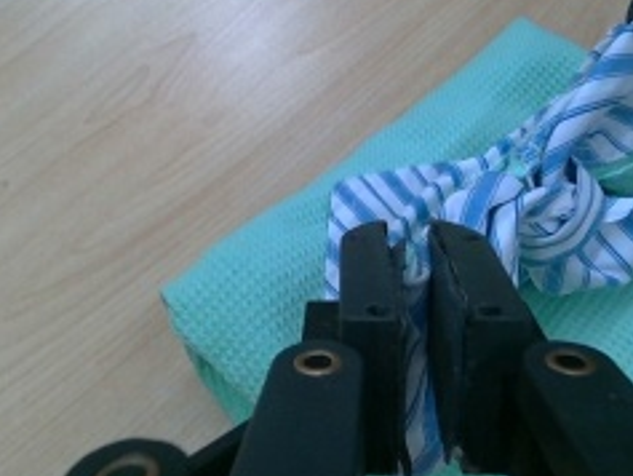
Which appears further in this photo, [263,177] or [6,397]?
[263,177]

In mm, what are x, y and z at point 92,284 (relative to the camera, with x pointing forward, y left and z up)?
(199, 75, -16)

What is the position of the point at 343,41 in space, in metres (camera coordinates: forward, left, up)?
(0.242, -0.011, 0.082)

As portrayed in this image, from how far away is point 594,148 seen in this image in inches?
4.63

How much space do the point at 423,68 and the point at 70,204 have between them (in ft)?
0.47

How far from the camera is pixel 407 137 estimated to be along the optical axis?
0.641 ft

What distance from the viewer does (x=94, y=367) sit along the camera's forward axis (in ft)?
0.60

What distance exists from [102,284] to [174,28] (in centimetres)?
12.8

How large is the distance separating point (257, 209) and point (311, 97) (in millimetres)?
54

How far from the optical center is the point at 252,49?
9.79 inches

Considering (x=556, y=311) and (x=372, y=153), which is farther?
(x=372, y=153)

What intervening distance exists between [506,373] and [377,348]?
17 millimetres

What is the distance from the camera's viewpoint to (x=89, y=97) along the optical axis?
24.8 centimetres

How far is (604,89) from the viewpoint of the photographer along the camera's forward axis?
0.369 feet

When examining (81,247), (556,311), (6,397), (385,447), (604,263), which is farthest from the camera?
(81,247)

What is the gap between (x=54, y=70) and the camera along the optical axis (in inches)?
10.28

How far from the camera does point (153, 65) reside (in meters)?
0.25
